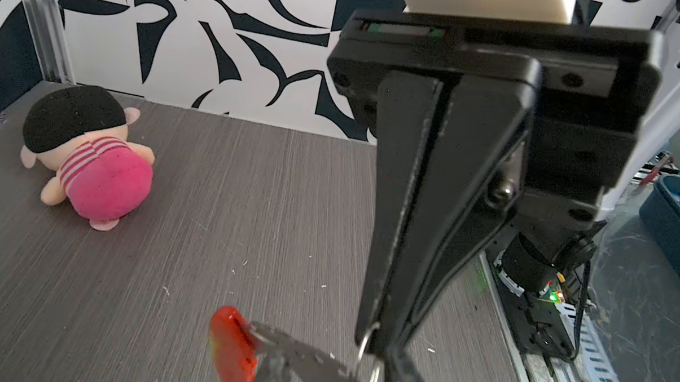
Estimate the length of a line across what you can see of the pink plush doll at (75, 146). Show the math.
Real size: about 17.0 cm
Opposite edges: (24, 121), (150, 184)
Size in pixels = sqrt((150 - 24)^2 + (184 - 121)^2) = 141 px
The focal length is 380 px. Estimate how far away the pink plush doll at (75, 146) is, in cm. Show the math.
Distance from the camera = focal length * real size / size in pixels = 380 * 17.0 / 141 = 45.8 cm
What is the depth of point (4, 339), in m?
0.347
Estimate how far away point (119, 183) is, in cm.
44.1
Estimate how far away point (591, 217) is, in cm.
13.4
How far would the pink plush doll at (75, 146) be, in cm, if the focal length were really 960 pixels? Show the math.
Distance from the camera = focal length * real size / size in pixels = 960 * 17.0 / 141 = 115.7 cm
